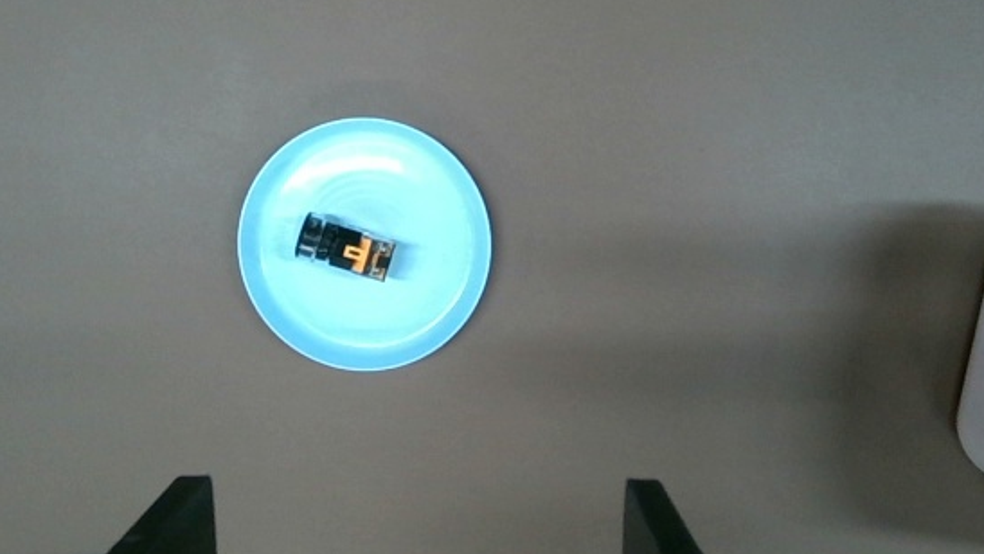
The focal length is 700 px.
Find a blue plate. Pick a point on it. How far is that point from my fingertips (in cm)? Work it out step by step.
Where the fingertips would meet: at (419, 517), depth ≈ 16.4 cm
Blue plate: at (371, 173), depth ≈ 51.5 cm
Ahead = object depth - fingertip depth = 51.5 - 16.4 = 35.1 cm
Right of the fingertips ≈ -5.7 cm
Down from the fingertips ≈ -12.2 cm
Total distance = √(ahead² + right² + down²) = √(35.1² + (-5.7)² + (-12.2)²) = 37.6 cm
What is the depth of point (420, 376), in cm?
53.5
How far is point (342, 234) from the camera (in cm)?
49.0
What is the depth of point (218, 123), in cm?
52.2
